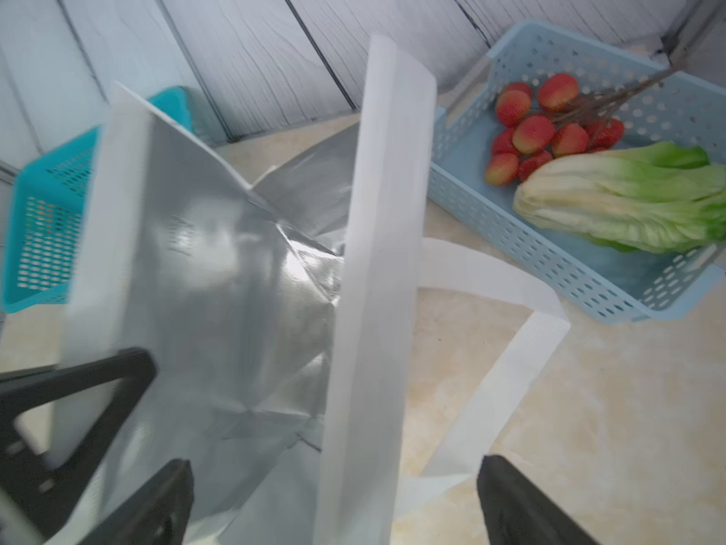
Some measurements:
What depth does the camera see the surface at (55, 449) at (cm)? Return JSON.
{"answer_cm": 11.3}
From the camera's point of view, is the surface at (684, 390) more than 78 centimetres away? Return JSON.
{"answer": false}
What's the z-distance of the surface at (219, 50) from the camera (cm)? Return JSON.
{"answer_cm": 42.4}
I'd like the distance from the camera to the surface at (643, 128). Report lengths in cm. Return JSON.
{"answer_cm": 37.1}
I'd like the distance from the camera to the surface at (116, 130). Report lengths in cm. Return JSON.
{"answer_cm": 14.5}
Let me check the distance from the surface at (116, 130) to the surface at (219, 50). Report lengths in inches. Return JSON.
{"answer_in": 14.4}
